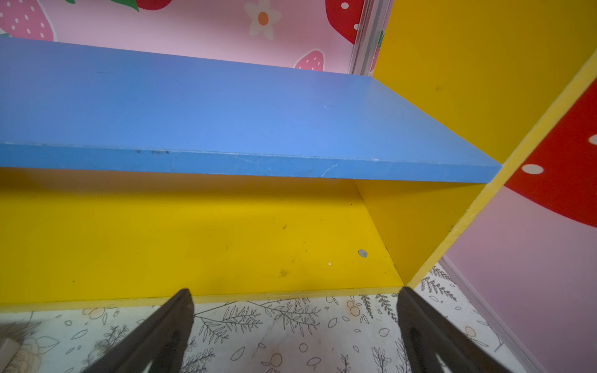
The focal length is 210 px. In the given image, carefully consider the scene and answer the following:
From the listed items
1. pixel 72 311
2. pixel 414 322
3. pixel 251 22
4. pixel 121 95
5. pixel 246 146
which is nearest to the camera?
pixel 414 322

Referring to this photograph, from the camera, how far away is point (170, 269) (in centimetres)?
19.1

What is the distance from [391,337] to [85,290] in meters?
0.26

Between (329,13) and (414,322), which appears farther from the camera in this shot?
(329,13)

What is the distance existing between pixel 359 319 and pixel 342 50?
44.7 cm

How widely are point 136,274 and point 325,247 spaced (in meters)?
0.18

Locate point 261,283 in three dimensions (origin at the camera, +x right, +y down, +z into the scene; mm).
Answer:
(-33, 89, 197)

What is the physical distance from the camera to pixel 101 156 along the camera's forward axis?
94mm

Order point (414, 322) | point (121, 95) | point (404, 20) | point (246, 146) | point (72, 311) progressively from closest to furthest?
point (414, 322), point (246, 146), point (121, 95), point (72, 311), point (404, 20)

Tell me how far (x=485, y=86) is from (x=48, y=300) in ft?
1.16

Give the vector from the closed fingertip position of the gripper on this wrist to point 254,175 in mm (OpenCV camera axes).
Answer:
(-20, -54, 13)

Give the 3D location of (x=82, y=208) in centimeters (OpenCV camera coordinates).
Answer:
(-22.4, 2.6, 21.9)

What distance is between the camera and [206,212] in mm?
237

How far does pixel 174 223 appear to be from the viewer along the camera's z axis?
0.729 ft

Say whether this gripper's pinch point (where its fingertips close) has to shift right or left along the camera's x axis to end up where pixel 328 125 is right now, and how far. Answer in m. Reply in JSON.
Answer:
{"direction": "right", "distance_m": 0.023}

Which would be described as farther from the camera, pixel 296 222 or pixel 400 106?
pixel 296 222

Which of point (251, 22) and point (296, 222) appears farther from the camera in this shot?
point (251, 22)

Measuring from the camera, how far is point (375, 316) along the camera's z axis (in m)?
0.20

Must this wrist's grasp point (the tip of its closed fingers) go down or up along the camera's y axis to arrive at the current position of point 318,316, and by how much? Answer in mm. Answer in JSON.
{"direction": "down", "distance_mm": 64}

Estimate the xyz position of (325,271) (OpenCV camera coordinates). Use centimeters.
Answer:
(3.0, 8.5, 21.2)

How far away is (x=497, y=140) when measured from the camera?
4.99 inches

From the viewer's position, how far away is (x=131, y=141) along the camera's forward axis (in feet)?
0.32

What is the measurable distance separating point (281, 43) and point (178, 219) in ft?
1.16

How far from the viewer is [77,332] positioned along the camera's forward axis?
6.26 inches

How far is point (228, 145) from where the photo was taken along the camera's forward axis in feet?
0.34

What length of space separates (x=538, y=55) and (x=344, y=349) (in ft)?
0.72

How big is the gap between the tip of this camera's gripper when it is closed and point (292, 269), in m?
0.12
